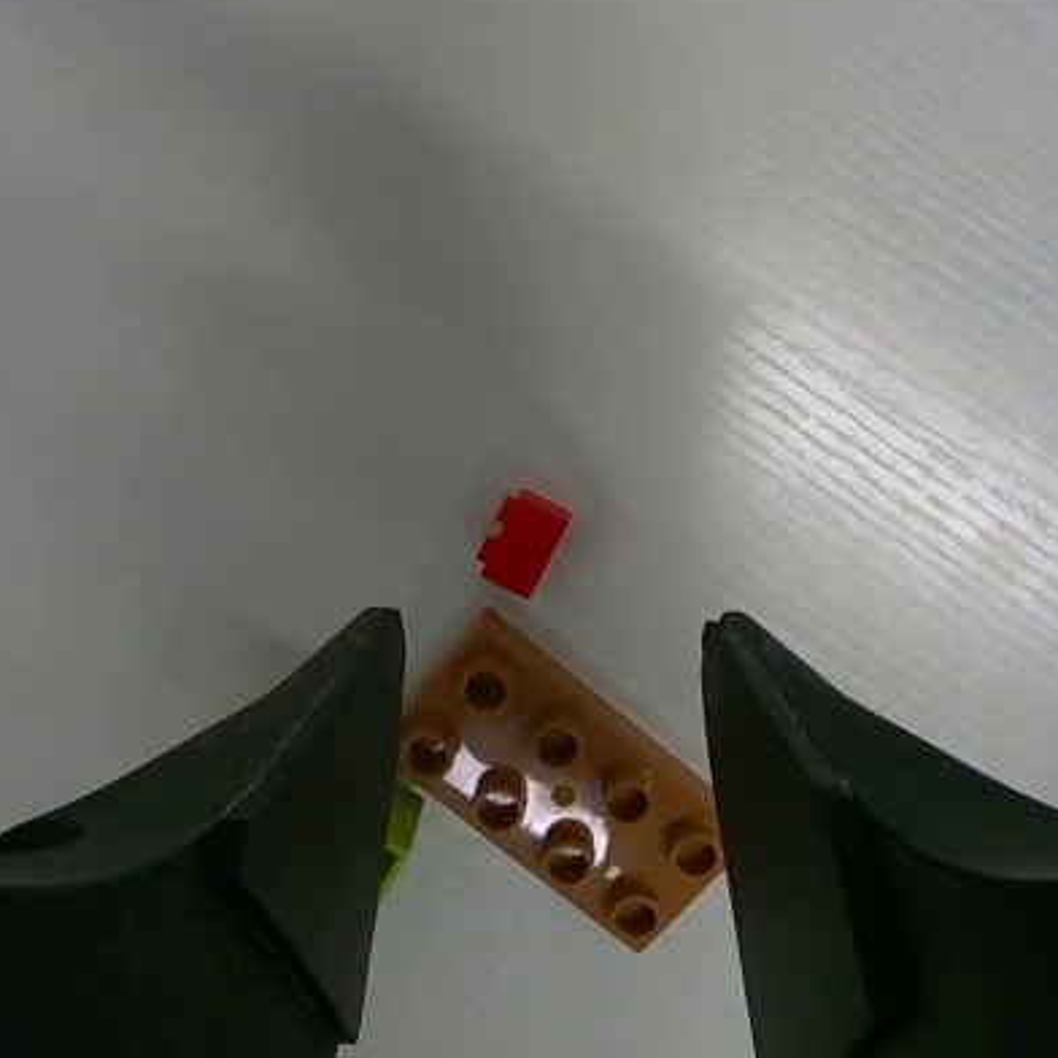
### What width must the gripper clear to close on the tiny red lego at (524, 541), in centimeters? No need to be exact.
1 cm or so.

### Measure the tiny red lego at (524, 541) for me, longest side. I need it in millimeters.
Roughly 17 mm.

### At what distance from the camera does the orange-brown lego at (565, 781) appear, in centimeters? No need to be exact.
19 cm from the camera.

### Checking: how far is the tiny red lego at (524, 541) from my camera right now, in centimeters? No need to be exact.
Its depth is about 18 cm.

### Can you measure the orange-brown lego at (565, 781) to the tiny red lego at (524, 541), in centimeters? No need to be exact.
Looks like 4 cm.

